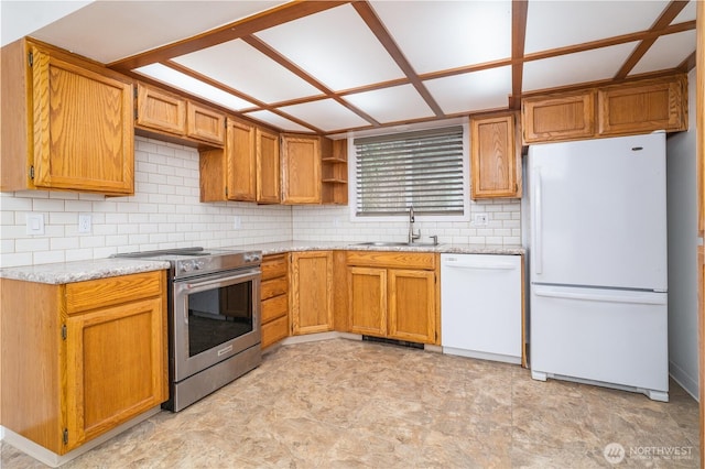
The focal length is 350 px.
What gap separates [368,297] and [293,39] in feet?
7.63

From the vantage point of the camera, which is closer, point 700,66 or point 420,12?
point 700,66

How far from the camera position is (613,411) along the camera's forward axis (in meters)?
2.17

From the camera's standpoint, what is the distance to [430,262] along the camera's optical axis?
3.14m

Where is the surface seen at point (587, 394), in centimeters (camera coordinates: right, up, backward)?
(161, -110, -238)

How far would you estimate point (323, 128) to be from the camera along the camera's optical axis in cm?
368

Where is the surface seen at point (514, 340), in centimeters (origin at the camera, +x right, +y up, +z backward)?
(135, -88, -288)

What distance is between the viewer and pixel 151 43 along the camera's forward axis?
1898mm

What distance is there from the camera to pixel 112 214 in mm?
2430

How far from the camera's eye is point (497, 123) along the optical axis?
314 centimetres

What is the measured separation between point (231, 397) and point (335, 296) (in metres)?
1.44

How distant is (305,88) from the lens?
2559 mm

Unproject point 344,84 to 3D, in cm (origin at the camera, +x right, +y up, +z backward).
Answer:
(-6, 108, -250)

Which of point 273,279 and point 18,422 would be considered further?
point 273,279

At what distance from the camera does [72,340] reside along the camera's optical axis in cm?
170

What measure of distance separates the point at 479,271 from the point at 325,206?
207 cm

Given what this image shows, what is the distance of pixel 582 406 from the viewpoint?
2.22 metres

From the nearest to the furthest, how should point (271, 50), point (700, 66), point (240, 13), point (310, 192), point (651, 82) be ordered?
point (700, 66)
point (240, 13)
point (271, 50)
point (651, 82)
point (310, 192)

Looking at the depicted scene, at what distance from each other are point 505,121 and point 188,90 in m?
2.63

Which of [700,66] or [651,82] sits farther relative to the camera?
[651,82]

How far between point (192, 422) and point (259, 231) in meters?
2.16

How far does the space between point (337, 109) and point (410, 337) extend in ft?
7.14

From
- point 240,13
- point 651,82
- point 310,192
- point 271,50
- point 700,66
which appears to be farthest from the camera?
point 310,192
